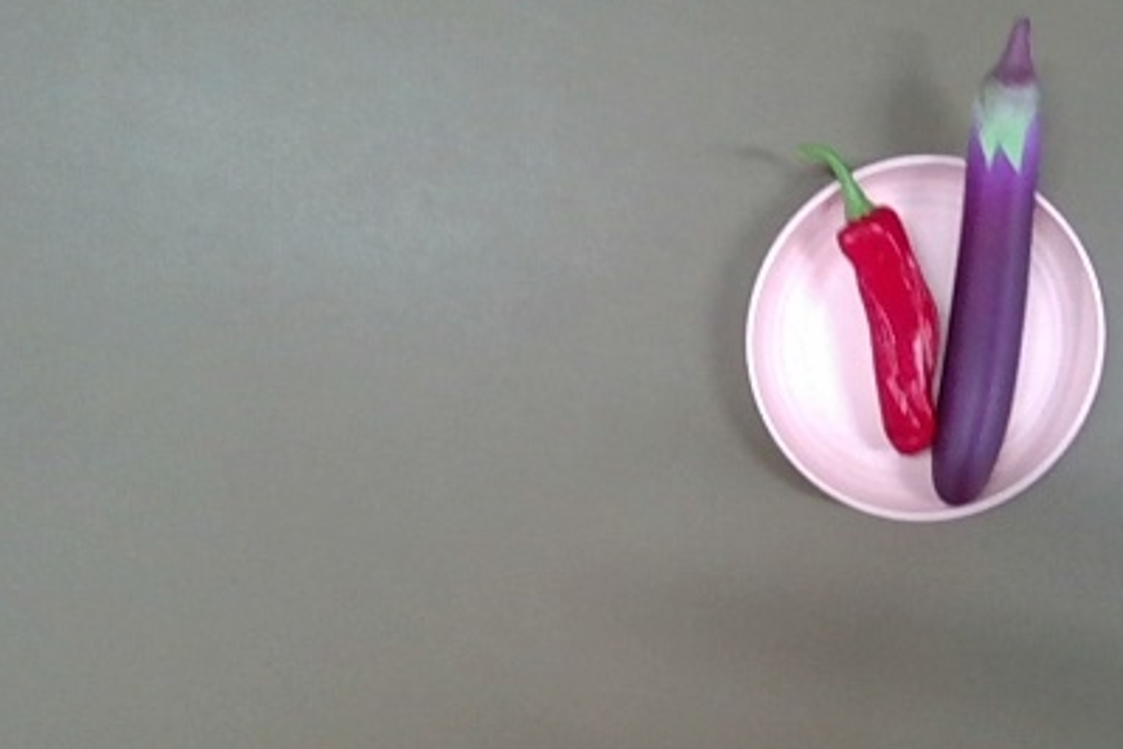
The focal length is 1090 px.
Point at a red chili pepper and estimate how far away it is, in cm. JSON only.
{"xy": [893, 288], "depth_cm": 57.9}
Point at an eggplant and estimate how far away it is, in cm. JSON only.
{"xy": [980, 373], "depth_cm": 57.6}
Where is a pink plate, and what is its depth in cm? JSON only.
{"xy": [803, 325], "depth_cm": 61.1}
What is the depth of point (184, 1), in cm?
58.4
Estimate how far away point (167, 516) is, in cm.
62.0
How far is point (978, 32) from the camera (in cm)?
60.4
